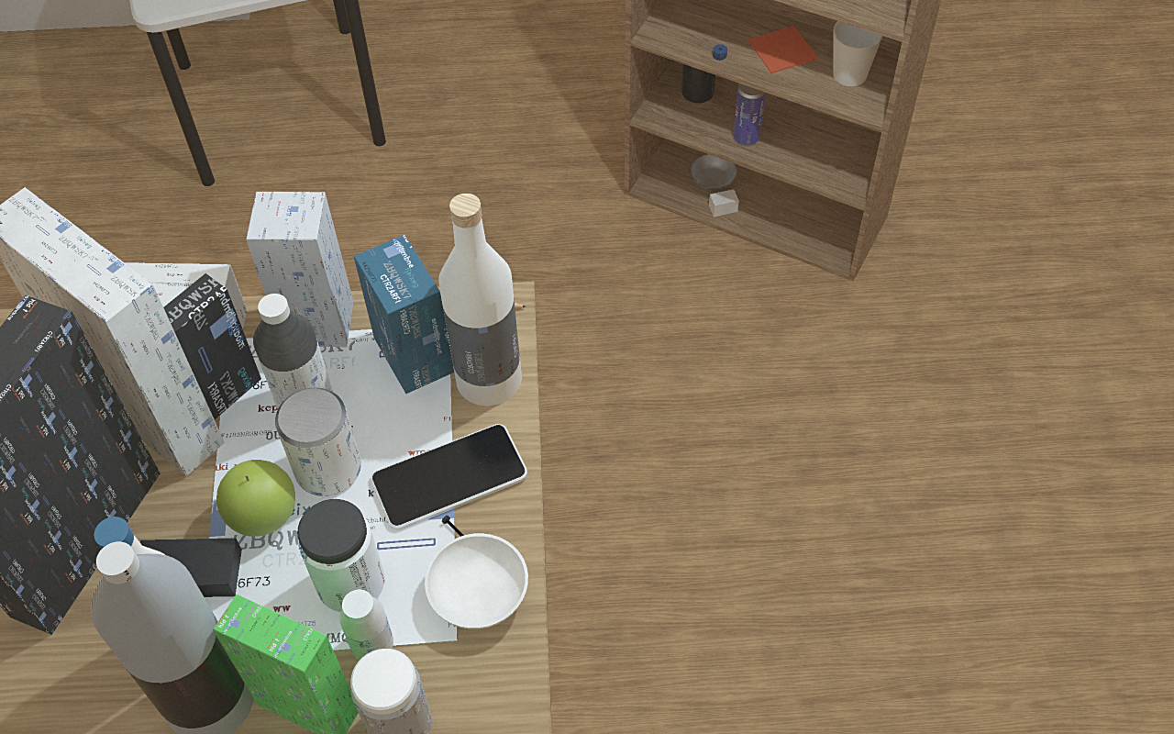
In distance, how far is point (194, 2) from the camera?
2598 millimetres

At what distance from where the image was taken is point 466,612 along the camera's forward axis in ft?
4.599

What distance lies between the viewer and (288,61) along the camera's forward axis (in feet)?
10.388

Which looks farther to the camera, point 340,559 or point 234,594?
point 234,594

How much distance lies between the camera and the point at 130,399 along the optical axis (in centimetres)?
142.4

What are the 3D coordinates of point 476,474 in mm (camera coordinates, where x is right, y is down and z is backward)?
(-121, 118, -1489)

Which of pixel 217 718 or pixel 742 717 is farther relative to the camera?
pixel 742 717

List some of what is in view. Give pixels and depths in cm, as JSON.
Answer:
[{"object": "bottle", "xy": [288, 350], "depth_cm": 142.9}]

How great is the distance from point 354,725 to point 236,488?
0.894ft

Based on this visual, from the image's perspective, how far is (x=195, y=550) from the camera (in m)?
1.420

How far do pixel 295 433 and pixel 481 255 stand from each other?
26.7 cm

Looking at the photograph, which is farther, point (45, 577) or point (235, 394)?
point (235, 394)

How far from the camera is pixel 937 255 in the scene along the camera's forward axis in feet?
9.198

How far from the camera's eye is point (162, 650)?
1.158 metres

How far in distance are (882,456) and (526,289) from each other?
3.658 feet

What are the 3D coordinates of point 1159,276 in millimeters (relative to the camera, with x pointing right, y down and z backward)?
(1162, -183, -2762)

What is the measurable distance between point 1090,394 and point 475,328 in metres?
1.599

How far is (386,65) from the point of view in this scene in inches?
124.09
